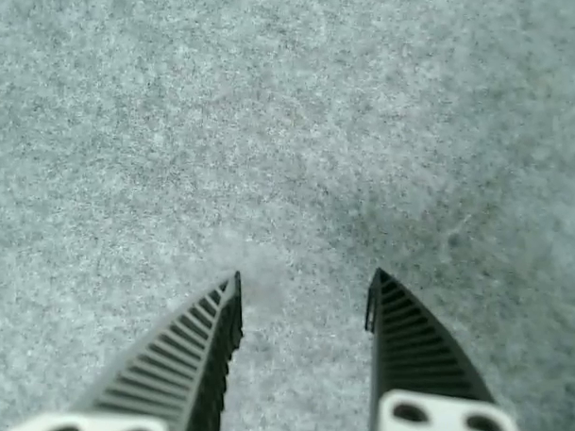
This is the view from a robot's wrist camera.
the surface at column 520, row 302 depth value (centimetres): 19.3
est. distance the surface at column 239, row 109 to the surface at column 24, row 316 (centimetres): 13.8
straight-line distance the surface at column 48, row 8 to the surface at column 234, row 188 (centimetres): 12.0
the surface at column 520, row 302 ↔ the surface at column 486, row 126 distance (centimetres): 7.9
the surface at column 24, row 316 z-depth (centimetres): 19.8
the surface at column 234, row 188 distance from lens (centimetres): 19.1
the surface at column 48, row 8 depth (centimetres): 19.5
